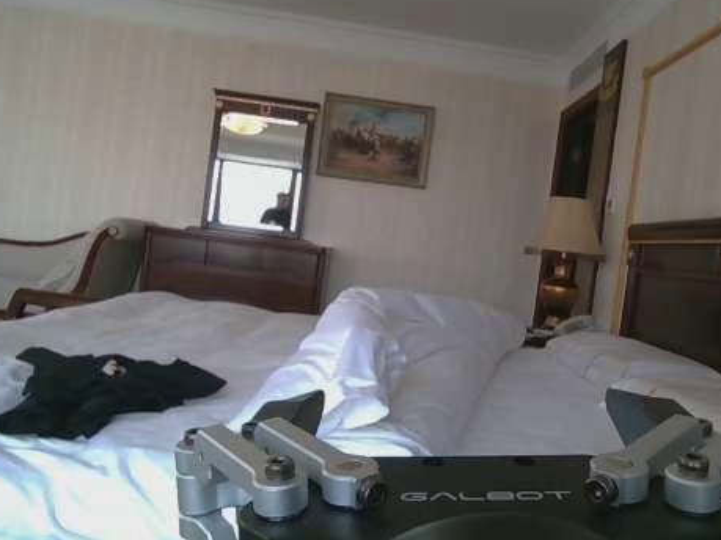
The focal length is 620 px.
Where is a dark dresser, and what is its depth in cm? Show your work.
Position in the image: (201, 264)
Endpoints: (144, 257), (322, 279)
Span in the image = √((322 − 144)² + (279 − 257)²) = 179 px
True span ≈ 112.0 cm
Distance from the camera = focal length × true span / span in the image = 620 × 112.0 / 179 = 387.9 cm
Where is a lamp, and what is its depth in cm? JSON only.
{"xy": [567, 228], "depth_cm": 321.2}
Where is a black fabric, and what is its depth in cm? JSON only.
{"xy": [73, 397], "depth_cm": 99.4}
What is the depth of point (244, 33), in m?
4.339
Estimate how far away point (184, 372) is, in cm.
119.7
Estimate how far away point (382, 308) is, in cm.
130.5
